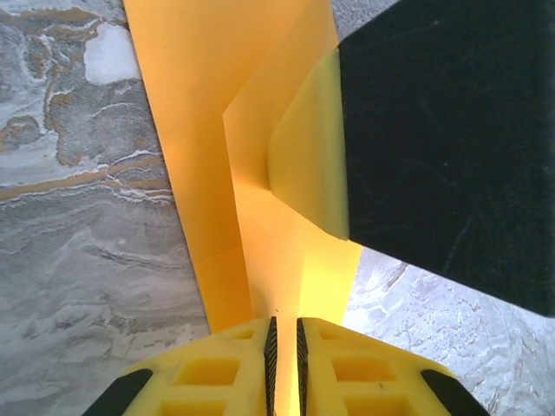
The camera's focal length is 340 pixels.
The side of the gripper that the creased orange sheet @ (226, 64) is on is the left.
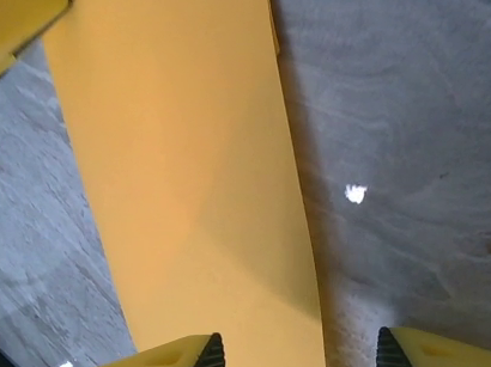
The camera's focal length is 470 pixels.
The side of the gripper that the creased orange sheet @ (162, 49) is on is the left.
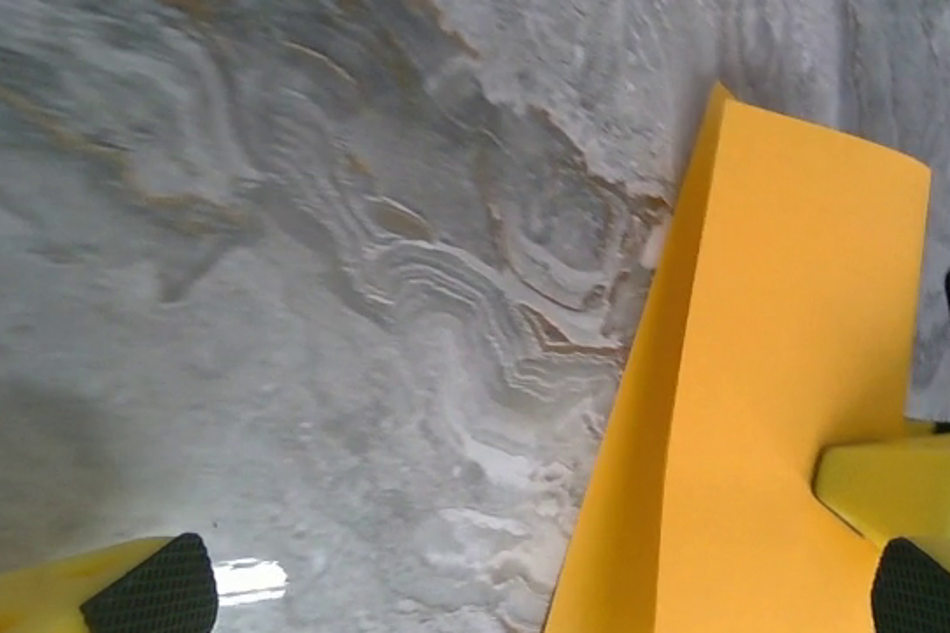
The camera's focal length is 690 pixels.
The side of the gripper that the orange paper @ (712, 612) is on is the right.
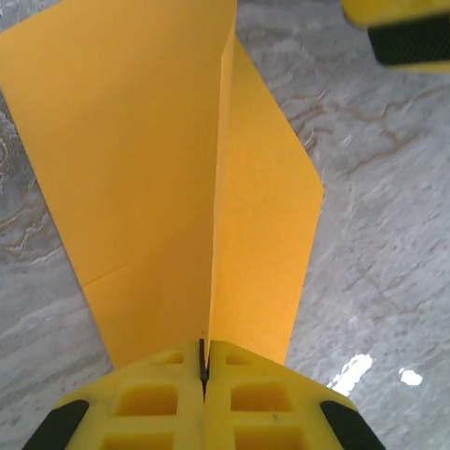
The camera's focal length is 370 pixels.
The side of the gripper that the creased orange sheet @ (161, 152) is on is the left.
